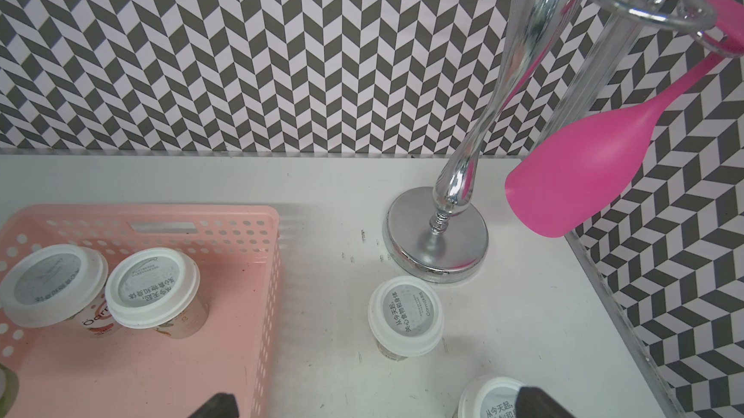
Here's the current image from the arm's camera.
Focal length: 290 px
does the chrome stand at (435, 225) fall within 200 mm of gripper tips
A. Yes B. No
B.
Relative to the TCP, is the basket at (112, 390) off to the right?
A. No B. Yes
A.
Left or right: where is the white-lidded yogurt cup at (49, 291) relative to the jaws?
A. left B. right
A.
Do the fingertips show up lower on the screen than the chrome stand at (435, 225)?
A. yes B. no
A.
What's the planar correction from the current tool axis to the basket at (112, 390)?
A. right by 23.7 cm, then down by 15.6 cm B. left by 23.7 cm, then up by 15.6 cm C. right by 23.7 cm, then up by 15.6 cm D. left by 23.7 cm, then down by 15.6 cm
D.
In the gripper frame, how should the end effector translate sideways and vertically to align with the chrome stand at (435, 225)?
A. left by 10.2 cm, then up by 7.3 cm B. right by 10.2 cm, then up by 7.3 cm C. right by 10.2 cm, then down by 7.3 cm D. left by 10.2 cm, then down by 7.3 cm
C.
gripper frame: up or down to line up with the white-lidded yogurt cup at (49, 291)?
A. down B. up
A.
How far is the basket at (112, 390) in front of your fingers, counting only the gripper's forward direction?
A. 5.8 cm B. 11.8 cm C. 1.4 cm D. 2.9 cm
B.
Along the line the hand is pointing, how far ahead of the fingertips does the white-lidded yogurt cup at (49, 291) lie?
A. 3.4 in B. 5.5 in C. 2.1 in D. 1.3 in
B.
